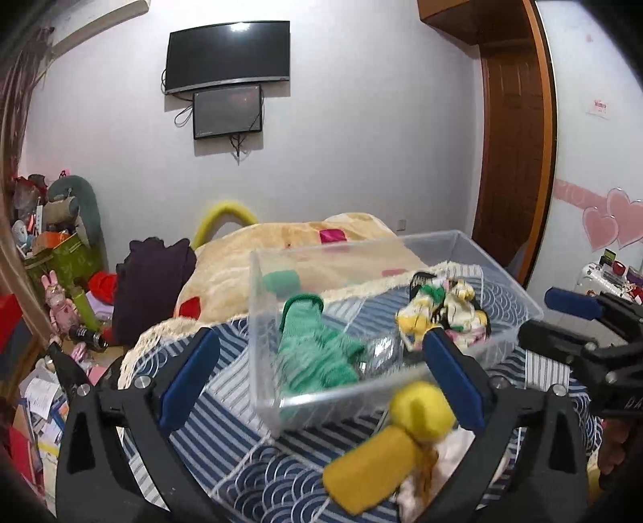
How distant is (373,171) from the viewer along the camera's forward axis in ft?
5.282

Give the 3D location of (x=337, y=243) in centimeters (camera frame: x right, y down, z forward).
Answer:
(1.6, -1.7, 25.6)

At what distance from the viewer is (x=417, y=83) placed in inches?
54.75

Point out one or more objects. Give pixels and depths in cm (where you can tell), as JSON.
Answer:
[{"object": "floral cloth", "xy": [449, 309], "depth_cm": 19.0}, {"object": "beige blanket", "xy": [289, 250], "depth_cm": 24.7}, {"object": "yellow soft toy", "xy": [402, 434], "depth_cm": 11.9}, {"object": "wooden door", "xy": [514, 141], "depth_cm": 136.7}, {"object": "clear plastic bin", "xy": [265, 322]}, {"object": "green knit sock", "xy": [317, 354], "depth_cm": 16.3}]

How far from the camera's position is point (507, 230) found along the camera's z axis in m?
1.654

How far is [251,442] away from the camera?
0.152 metres

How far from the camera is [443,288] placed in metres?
0.207

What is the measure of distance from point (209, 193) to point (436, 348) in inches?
58.93

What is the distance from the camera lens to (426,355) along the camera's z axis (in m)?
0.102

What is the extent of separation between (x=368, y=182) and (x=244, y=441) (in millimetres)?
1673

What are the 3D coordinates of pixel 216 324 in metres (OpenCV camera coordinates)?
(-0.120, 0.074, 0.257)

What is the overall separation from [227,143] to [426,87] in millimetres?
1496

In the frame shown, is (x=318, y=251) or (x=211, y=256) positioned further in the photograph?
(x=211, y=256)

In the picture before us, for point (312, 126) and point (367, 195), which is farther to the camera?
point (367, 195)

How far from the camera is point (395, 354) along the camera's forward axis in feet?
0.606

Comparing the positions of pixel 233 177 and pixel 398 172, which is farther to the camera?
pixel 398 172

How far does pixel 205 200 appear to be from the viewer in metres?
1.339

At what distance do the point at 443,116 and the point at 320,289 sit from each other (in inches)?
78.74
